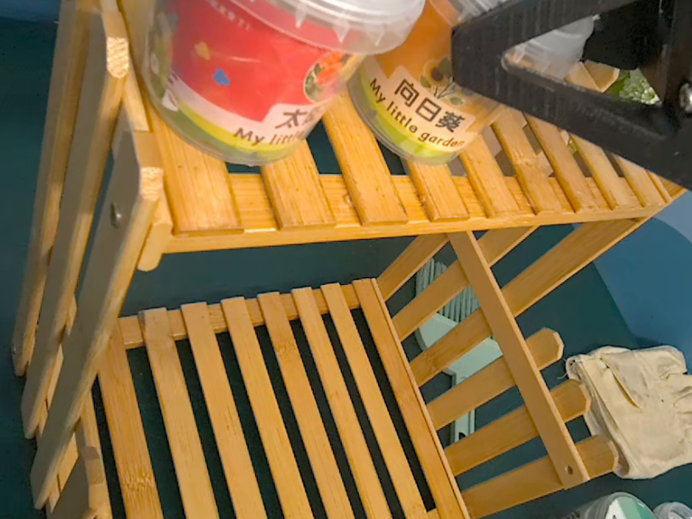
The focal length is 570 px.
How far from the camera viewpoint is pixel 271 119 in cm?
15.6

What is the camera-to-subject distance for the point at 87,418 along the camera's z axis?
0.806ft

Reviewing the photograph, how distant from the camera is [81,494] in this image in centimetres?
22.8

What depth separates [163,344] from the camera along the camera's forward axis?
0.405 meters

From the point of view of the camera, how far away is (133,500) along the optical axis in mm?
352

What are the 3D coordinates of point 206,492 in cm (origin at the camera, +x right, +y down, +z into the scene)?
(-8.5, 13.5, 37.2)

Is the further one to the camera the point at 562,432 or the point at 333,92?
the point at 562,432

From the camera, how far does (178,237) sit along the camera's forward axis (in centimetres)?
15.5

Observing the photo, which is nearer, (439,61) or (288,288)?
(439,61)

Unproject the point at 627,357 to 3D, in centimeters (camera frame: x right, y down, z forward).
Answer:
(33.3, 10.7, 65.8)

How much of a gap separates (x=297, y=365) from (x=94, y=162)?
288 millimetres

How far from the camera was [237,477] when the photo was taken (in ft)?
1.261

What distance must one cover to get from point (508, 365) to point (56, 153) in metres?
0.310

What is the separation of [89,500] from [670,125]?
22.6 cm

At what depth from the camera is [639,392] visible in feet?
2.115

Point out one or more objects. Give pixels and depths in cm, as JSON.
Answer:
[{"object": "shelf", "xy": [285, 403], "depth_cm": 43.8}, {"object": "seed container", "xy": [414, 114], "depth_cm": 19.3}, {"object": "red-labelled tub", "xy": [265, 27], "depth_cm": 13.0}]

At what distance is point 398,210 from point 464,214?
0.031 metres

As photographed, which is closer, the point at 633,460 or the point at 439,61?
the point at 439,61
